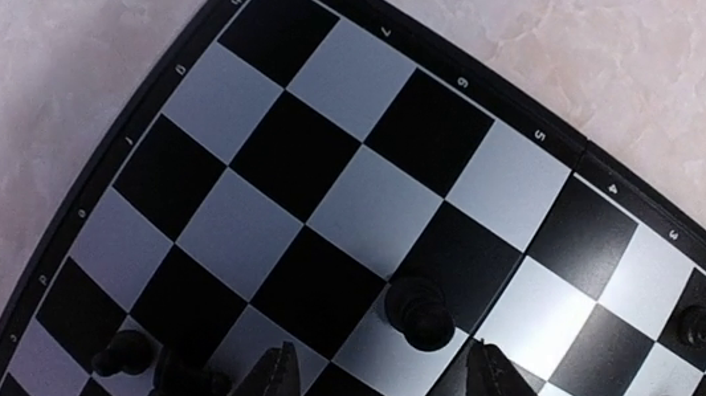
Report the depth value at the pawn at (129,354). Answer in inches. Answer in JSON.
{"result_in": 5.0}

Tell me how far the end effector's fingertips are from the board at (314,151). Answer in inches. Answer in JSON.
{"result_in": 2.9}

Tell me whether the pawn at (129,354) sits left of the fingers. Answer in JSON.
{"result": true}

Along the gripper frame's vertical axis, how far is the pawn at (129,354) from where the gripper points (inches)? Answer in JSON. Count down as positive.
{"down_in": 1.3}

